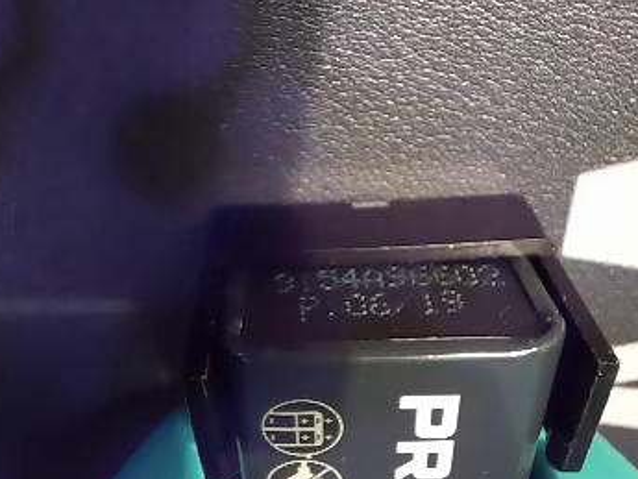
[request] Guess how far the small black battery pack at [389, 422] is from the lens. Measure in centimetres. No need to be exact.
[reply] In this image, the depth of the small black battery pack at [389, 422] is roughly 9 cm.
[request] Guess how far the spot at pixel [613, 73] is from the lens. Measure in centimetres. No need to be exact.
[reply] In this image, the depth of the spot at pixel [613, 73] is roughly 10 cm.
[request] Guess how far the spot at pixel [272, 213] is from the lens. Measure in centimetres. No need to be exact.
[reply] In this image, the depth of the spot at pixel [272, 213] is roughly 11 cm.
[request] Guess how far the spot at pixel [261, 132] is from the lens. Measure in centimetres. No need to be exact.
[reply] In this image, the depth of the spot at pixel [261, 132] is roughly 10 cm.
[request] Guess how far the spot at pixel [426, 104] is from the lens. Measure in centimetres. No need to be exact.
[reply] In this image, the depth of the spot at pixel [426, 104] is roughly 10 cm.
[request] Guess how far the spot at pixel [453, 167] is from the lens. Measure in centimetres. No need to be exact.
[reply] In this image, the depth of the spot at pixel [453, 167] is roughly 11 cm.
